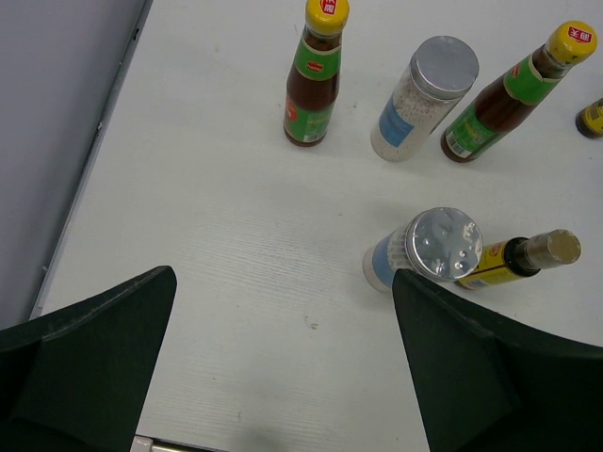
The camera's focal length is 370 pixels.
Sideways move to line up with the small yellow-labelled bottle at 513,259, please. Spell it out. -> Right: one hundred ninety-one millimetres
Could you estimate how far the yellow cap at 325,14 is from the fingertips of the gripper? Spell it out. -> Two hundred five millimetres
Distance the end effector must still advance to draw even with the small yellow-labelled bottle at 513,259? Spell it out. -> One hundred one millimetres
